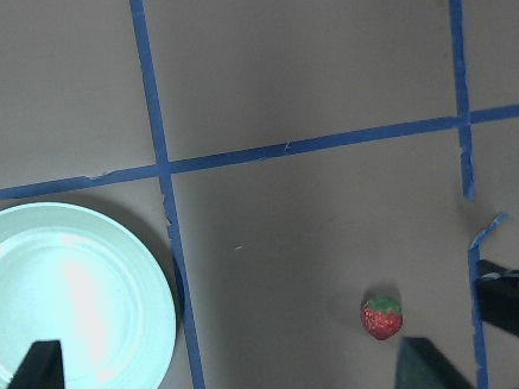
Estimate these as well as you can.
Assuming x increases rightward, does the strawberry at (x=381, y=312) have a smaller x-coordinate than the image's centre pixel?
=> No
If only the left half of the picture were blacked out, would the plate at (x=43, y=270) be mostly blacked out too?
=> Yes
